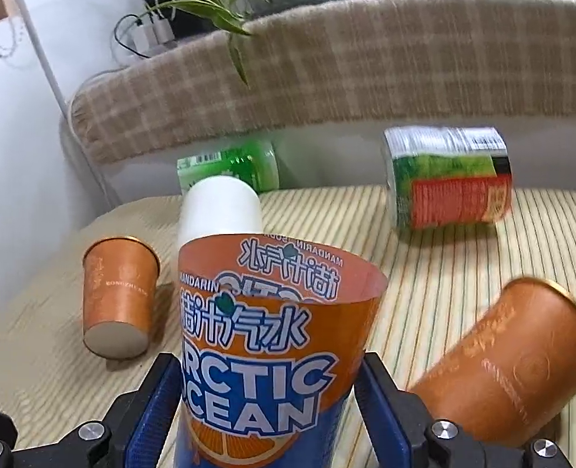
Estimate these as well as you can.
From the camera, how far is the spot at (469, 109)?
About 31.9 centimetres.
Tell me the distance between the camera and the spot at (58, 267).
About 40.8 centimetres.
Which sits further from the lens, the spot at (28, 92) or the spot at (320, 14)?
The spot at (28, 92).
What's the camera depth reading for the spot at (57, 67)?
About 47.1 centimetres.
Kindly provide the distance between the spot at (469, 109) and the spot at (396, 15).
About 11.6 centimetres.
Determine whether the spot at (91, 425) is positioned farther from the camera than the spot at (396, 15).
No.
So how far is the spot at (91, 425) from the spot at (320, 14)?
About 37.3 centimetres.
